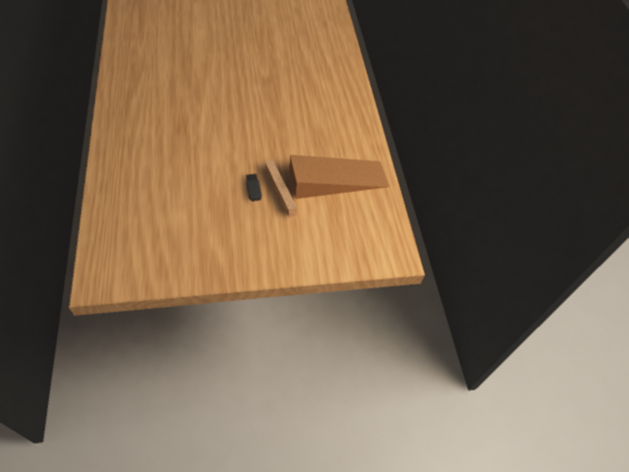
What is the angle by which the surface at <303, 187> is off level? 88 deg
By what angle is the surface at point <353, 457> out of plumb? 90 deg
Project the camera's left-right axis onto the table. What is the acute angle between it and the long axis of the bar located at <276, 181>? 67 deg
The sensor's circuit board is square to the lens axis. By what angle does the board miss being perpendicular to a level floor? 56 deg
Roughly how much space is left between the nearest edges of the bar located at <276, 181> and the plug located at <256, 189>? 0.02 m
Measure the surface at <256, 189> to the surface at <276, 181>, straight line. 0.04 m
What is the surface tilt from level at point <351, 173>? 15 deg
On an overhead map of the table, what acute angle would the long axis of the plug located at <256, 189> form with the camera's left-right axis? 78 deg
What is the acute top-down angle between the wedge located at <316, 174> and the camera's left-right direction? 12 deg
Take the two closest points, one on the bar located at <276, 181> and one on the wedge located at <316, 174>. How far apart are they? 0.01 m
